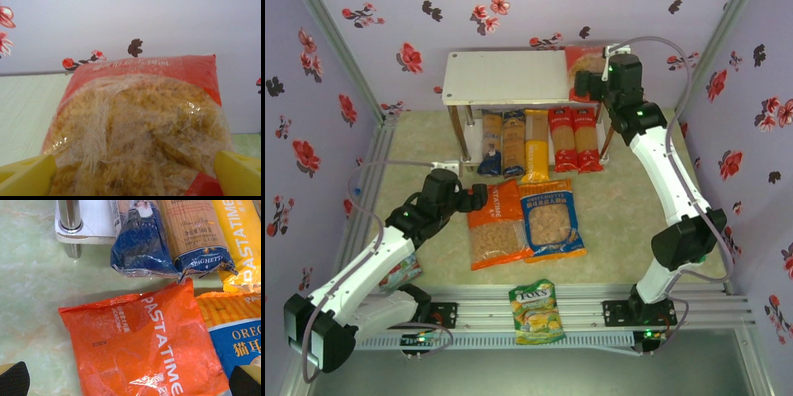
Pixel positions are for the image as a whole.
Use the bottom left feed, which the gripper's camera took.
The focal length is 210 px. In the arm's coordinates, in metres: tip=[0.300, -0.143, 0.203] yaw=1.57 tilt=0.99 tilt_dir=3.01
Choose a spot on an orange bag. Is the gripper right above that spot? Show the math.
Orange bag: pixel (143, 356)
Going straight down, the gripper lands at: (103, 385)
Gap right in the picture ≈ 0.042 m
Gap up in the picture ≈ 0.030 m
Picture right, in the arm's axes = (cos(yaw), sin(yaw)) = (cos(1.57), sin(1.57)) = (0.001, 1.000)
Picture up, in the arm's axes = (-sin(yaw), cos(yaw)) = (-1.000, 0.001)
Move = gap right × picture right + gap up × picture up = 0.042 × (0.001, 1.000) + 0.030 × (-1.000, 0.001) = (-0.030, 0.042) m
Goal = tip + move = (0.300, -0.143) + (-0.030, 0.042) = (0.270, -0.101) m
Length of the move = √((-0.030)² + 0.042²) = 0.052 m
Lined up (within 0.02 m)? 0.052 ≥ 0.02, so no
